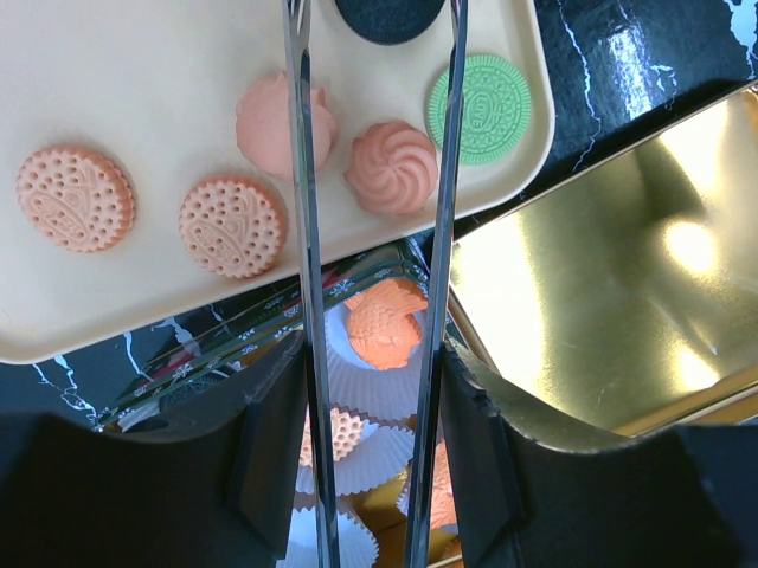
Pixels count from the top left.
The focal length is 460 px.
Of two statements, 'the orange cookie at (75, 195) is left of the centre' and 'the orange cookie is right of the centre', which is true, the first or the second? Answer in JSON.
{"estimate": "the first"}

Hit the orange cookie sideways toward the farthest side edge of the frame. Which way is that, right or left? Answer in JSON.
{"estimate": "right"}

